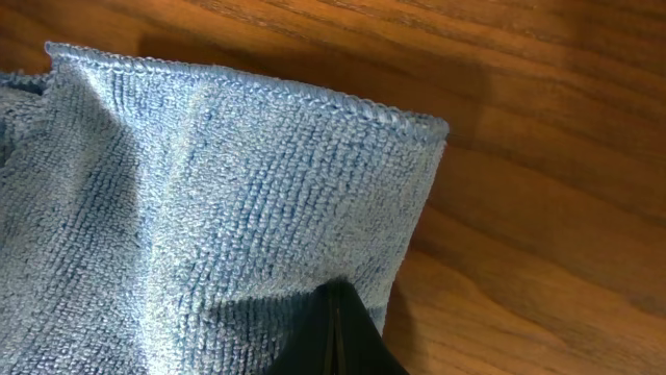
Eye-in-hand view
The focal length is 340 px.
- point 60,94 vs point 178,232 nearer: point 178,232
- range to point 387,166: 9.1 cm
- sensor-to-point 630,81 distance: 10.0 cm
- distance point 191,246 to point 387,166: 5.8 cm
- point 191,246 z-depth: 9.4 cm
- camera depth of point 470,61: 10.6 cm
